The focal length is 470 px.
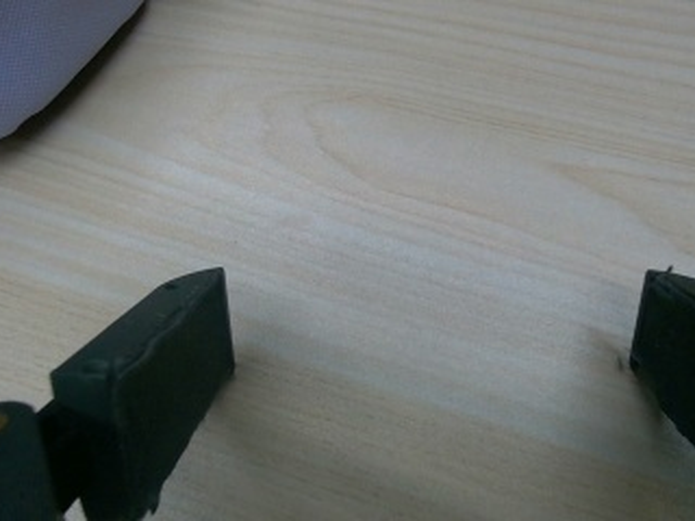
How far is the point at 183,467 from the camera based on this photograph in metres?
0.097

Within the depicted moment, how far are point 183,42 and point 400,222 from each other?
0.097 metres

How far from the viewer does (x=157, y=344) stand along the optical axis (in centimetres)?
6.5

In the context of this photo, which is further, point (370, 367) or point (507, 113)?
point (507, 113)

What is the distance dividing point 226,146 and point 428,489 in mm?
100

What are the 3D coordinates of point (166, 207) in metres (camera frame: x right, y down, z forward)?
(-0.046, -0.014, 0.126)

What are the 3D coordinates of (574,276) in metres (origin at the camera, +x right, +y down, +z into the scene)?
(0.054, 0.004, 0.107)

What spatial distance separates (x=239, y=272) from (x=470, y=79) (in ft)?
0.289

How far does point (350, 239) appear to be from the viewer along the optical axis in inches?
4.61

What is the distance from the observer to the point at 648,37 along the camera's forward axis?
142mm

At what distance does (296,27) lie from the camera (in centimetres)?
15.6

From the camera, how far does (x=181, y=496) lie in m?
0.094

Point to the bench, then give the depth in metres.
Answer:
[452,172], 0.124 metres

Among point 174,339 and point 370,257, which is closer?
point 174,339

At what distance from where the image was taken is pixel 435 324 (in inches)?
4.14

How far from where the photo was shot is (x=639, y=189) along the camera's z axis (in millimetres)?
117

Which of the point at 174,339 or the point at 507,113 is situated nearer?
the point at 174,339

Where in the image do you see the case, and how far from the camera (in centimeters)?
(7,66), 12.5 centimeters

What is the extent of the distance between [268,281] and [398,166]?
4.6 cm
